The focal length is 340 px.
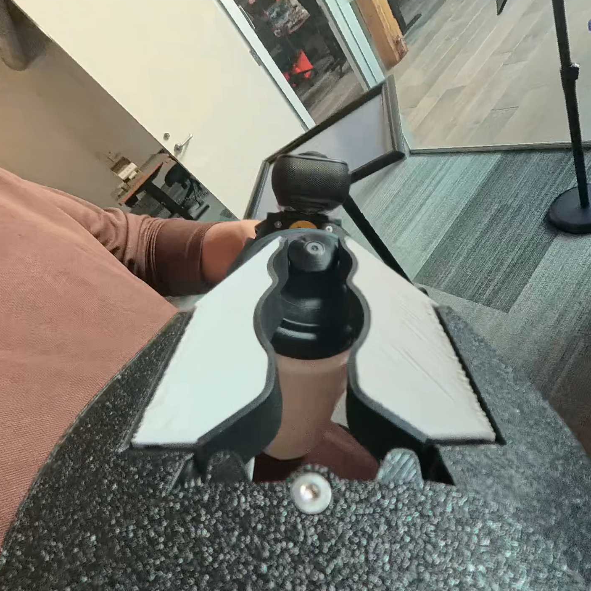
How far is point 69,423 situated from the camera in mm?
232

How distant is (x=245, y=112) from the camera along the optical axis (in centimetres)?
245.1

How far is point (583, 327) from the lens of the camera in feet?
3.462

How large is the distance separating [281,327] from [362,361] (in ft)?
0.198

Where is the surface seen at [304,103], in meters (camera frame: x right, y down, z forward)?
(0.157, -2.507, 4.240)

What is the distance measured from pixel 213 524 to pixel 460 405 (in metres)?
0.050

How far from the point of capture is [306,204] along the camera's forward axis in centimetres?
19.1

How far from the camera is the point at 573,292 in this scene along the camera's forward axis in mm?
1129

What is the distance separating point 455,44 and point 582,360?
2.854 meters

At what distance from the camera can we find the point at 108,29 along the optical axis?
6.341ft

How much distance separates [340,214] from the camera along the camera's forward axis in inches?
84.73

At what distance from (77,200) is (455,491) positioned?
0.485m

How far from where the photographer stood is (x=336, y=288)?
138mm

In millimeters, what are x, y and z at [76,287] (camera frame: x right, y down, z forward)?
(-181, -9, 296)

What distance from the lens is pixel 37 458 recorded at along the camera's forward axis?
212mm

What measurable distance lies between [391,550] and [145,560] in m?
0.033

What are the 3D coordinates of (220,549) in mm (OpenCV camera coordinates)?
(-10, 34, 49)
